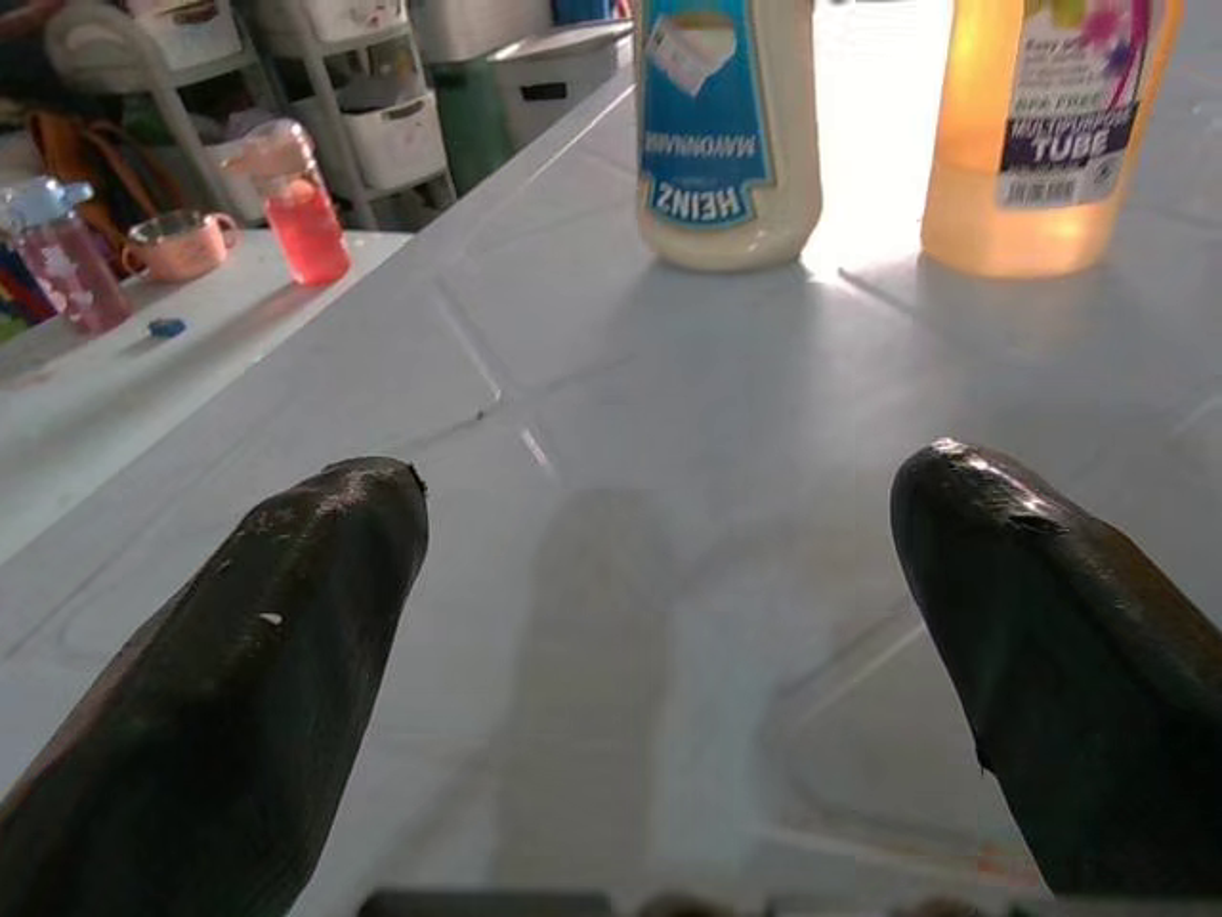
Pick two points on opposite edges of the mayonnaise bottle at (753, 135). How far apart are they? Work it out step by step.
Physical size ≈ 5.3 cm
Edges: (638, 137), (815, 134)
Size in pixels = √((815 - 638)² + (137 - 134)²) = 177 px
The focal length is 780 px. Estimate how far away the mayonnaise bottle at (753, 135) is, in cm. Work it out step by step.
Distance from the camera = focal length × physical size / size in pixels = 780 × 5.3 / 177 = 23.4 cm
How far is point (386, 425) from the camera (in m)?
0.202
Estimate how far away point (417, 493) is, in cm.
10.4
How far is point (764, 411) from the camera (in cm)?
18.7
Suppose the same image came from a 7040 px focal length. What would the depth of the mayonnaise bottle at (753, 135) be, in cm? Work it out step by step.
Distance from the camera = focal length × physical size / size in pixels = 7040 × 5.3 / 177 = 210.8 cm
